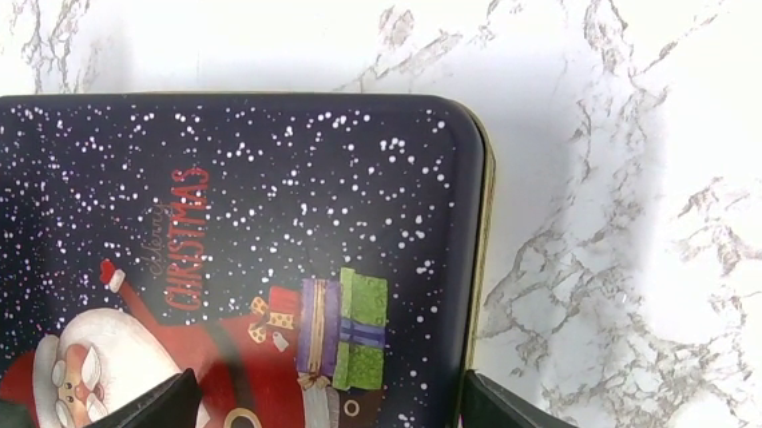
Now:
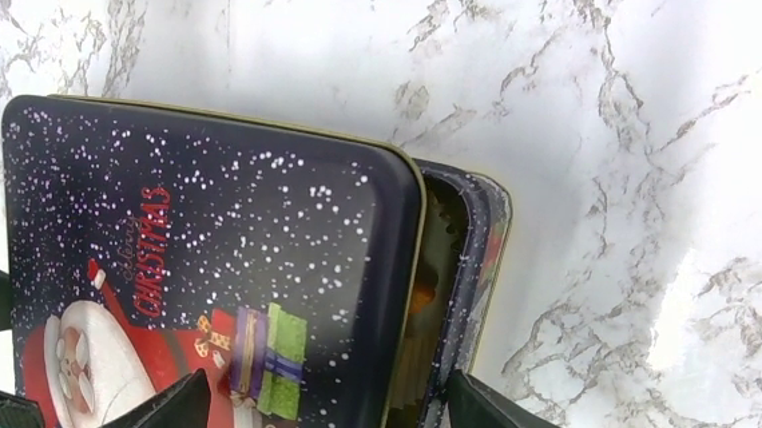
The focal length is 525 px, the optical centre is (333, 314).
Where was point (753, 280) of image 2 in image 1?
[729, 198]
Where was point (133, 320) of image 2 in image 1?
moved
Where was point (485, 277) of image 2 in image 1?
hidden
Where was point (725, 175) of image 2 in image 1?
[704, 95]
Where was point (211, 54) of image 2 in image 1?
out of view
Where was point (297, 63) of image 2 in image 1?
out of view
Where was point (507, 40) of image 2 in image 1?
out of view
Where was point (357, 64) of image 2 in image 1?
out of view
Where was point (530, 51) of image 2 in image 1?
out of view
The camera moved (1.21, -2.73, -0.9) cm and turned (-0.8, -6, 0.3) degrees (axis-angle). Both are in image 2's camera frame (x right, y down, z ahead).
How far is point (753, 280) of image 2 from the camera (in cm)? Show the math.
In image 1: (729, 198)
Lens distortion: small
With the camera's turn undone = (729, 198) rotated by (0.8, 6, -0.3) degrees = (824, 177)
Parallax in y = 177 - 280 = -103 px
Pixels from centre = 177 - 314 = -137 px
Depth = (focal length * move down - pixels from centre * move ahead) / parallax = (525 * (-2.73) - (-137) * (-0.9)) / (-103) = (-1433.25 - 123.3) / (-103) = -1556.55 / (-103) = 15.1 cm
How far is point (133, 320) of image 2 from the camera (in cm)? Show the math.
In image 1: it moved, so can't triangulate
Estimated depth: about 17.3 cm
